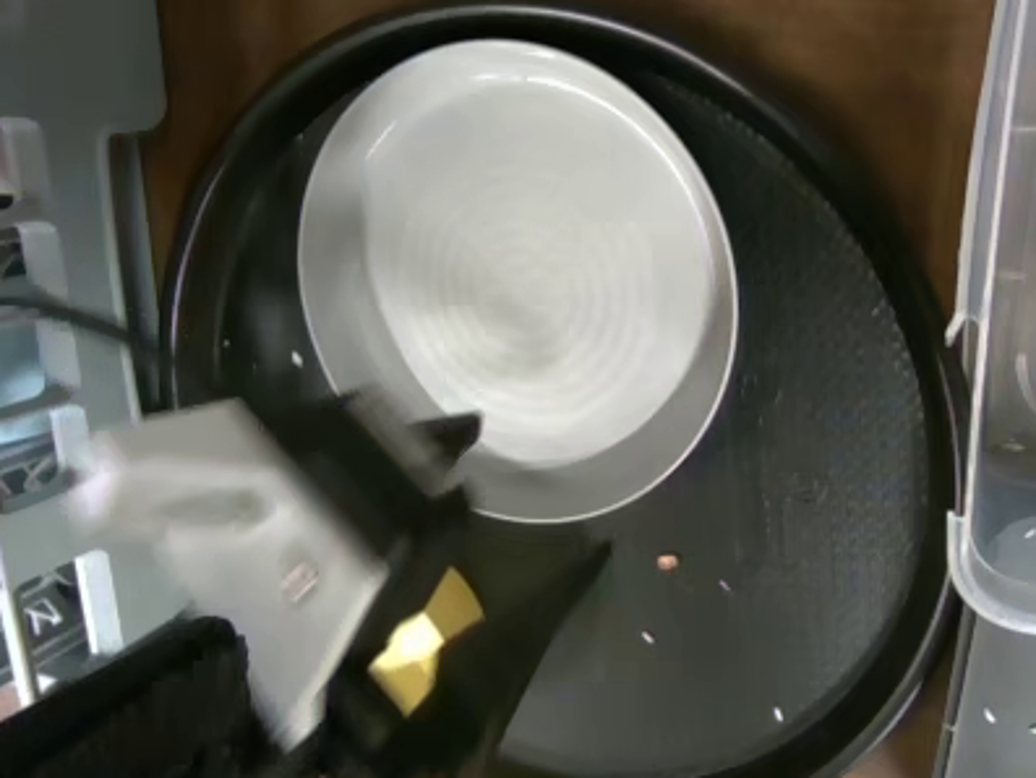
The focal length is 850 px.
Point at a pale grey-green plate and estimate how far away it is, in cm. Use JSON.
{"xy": [512, 254], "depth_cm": 34.3}
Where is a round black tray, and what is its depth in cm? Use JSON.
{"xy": [823, 539], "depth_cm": 33.2}
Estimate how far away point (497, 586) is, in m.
0.39
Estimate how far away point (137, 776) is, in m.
0.08
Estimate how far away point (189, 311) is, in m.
0.39
